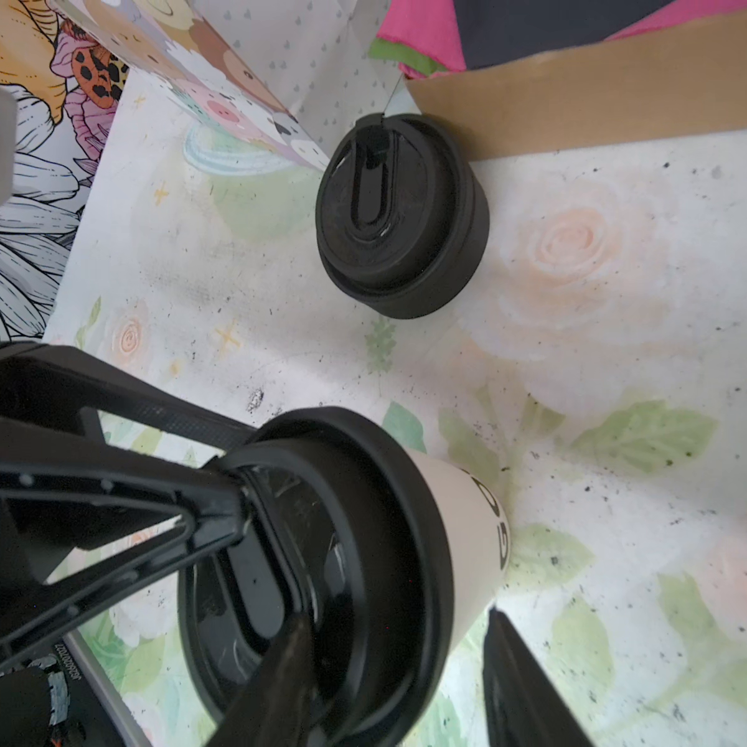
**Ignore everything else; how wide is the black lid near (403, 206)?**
3.5 in.

